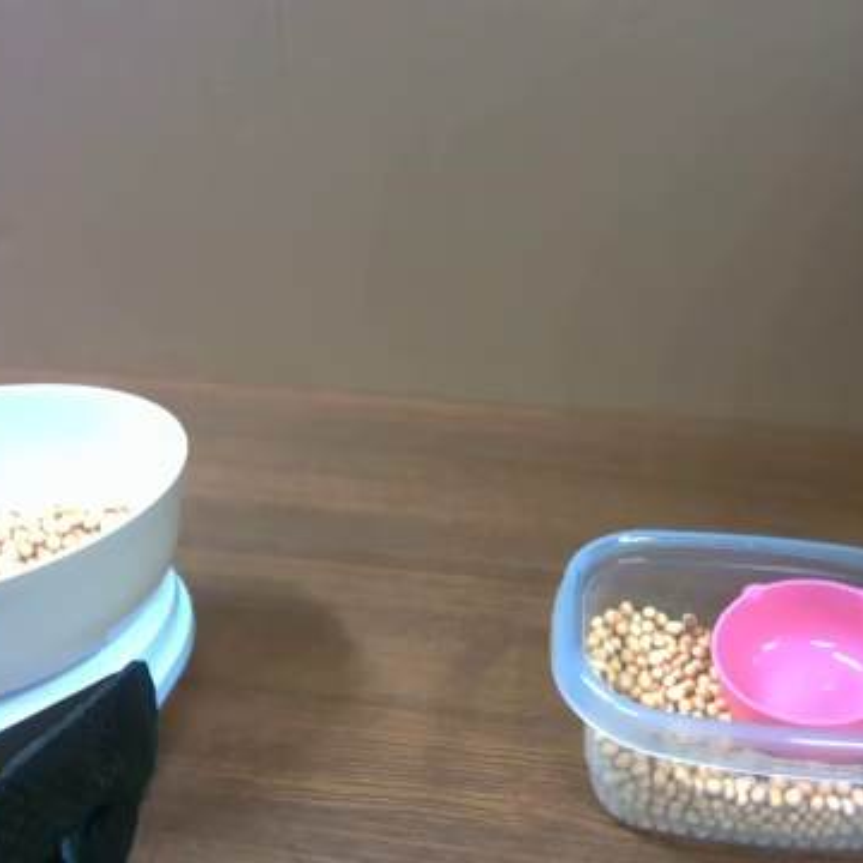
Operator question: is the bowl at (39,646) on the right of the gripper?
nope
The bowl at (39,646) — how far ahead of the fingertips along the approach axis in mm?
140
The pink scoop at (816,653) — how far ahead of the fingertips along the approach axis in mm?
187
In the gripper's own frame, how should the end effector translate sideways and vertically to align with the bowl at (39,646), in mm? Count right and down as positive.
(-174, 109)
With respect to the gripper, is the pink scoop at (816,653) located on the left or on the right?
right
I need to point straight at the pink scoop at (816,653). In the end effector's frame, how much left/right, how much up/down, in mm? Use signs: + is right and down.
(118, 150)
